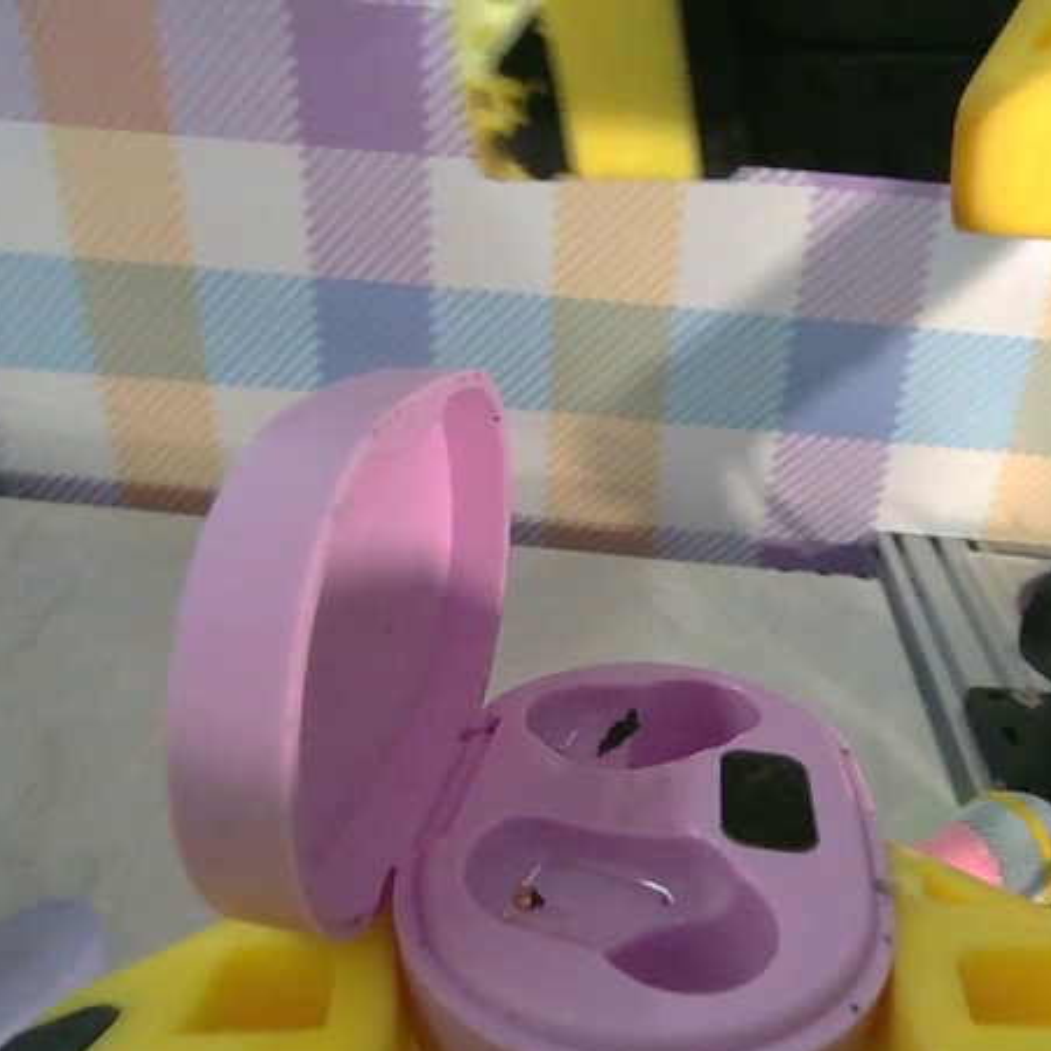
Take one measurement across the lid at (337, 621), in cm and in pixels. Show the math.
Physical span ≈ 3.9 cm
Edge pixels: (279, 926), (386, 372)
Span in the image = √((386 − 279)² + (926 − 372)²) = 564 px
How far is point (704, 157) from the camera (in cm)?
18.6
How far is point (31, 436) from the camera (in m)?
0.729
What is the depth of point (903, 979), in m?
0.063
